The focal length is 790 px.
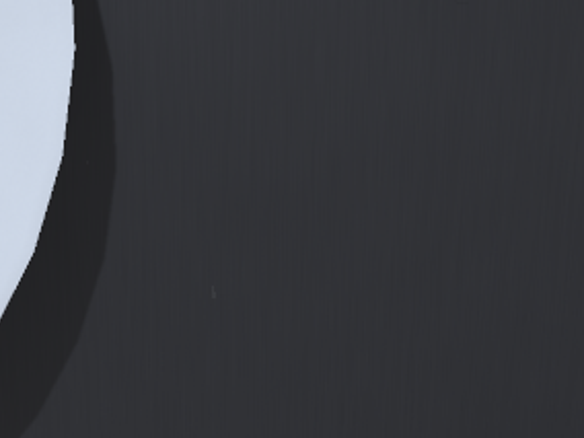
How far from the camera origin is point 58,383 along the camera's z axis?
192mm

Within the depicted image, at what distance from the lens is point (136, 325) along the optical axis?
19.2cm

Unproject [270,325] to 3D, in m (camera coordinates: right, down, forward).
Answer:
(-0.005, 0.027, 0.196)

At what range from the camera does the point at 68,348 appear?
7.53 inches

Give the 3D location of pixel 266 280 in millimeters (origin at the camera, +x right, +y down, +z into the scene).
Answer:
(-6, 15, 194)

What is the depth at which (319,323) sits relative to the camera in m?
0.197

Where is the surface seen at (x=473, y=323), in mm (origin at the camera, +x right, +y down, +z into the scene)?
(44, 26, 201)

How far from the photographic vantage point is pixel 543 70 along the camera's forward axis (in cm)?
19.3

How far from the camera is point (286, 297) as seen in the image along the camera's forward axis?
19.5 cm

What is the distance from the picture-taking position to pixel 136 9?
7.12 inches

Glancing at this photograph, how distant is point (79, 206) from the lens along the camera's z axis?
186 millimetres

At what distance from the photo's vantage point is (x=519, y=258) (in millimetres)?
200
